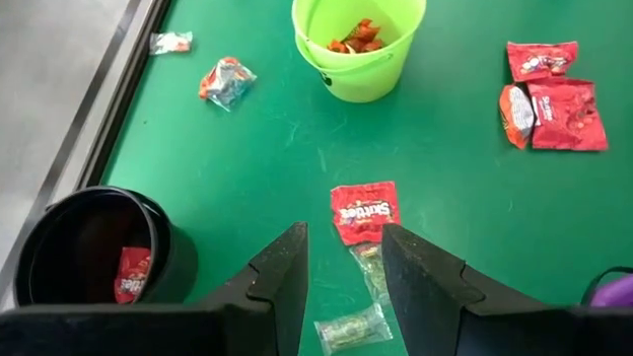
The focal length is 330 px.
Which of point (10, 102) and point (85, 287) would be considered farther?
point (10, 102)

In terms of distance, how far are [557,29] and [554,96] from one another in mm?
119

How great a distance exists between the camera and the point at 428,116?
0.426m

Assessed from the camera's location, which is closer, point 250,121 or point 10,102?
point 250,121

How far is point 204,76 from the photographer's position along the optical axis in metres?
0.506

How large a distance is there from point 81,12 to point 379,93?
222.5 centimetres

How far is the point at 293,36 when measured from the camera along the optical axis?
506mm

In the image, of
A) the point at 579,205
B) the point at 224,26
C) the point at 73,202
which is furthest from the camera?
the point at 224,26

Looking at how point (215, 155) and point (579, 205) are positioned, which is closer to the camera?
point (579, 205)

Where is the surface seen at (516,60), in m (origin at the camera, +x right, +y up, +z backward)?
(0.258, 0.151, -0.419)

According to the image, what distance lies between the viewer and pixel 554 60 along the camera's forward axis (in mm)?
405

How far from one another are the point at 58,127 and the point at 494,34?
1941 mm

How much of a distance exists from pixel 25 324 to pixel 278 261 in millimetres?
47

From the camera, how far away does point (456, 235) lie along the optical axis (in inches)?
14.63

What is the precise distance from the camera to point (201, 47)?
0.529m

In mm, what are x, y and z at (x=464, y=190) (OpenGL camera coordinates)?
(175, -14, -387)

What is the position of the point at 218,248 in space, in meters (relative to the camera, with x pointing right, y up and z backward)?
(-0.123, -0.089, -0.413)

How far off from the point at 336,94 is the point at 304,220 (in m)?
0.178

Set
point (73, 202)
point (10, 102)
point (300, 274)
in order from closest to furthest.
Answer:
point (300, 274) < point (73, 202) < point (10, 102)

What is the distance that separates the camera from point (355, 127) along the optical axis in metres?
0.437

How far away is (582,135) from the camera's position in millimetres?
379

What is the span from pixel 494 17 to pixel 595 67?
0.142 meters

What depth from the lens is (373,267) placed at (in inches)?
14.56
